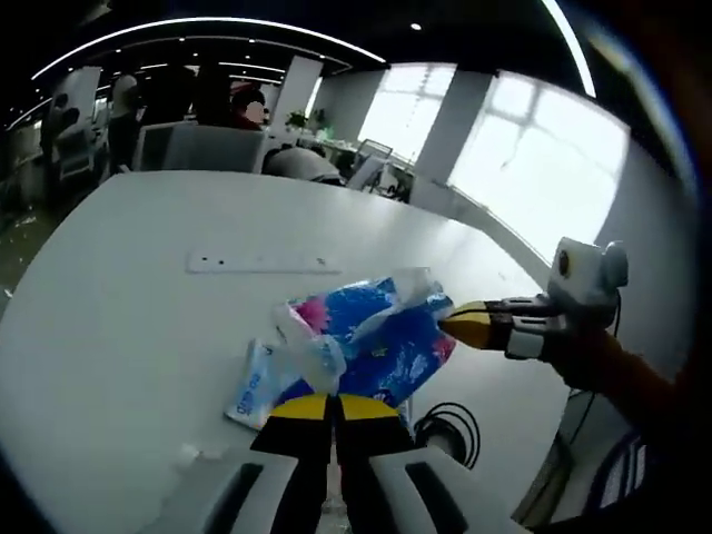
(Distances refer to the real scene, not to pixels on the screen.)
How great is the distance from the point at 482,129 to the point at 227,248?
114.57 inches

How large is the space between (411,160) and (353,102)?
2.223 metres

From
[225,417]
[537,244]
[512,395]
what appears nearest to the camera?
[225,417]

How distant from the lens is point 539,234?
1.614 meters

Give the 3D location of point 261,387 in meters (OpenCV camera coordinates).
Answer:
(-0.091, 0.114, 0.223)

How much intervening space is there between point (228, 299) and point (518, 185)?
8.345ft

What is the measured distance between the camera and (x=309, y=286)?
1.288ft

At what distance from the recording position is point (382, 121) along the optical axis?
341.5 centimetres

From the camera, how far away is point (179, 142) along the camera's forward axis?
75.5 centimetres

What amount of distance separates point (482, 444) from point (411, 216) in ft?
2.496

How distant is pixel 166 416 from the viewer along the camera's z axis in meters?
0.166

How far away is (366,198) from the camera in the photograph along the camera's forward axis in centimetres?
83.6

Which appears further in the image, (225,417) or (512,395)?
(512,395)

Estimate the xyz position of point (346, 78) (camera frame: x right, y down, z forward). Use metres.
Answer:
(-0.001, -4.544, 3.846)

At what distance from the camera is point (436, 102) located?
2382 mm

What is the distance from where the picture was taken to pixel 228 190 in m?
0.602

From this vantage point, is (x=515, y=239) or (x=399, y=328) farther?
(x=515, y=239)

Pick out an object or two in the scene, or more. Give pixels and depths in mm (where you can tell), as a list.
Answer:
- cable (451, 428)
- blue tissue pack (373, 345): 147 mm
- white counter (135, 334)
- power strip (263, 263): 403 mm
